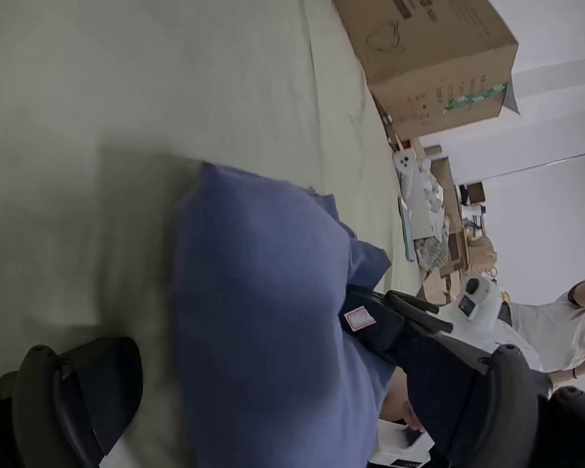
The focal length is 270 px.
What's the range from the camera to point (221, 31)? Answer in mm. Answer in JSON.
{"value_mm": 144}
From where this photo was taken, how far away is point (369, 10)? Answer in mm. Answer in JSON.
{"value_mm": 665}
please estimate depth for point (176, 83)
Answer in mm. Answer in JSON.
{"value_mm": 110}
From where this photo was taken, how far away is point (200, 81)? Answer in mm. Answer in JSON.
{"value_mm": 124}
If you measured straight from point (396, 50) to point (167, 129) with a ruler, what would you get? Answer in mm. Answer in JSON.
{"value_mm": 813}
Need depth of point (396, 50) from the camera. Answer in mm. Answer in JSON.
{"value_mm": 636}
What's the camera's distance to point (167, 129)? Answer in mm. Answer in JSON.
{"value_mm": 104}
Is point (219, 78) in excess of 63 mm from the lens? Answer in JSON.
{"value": true}
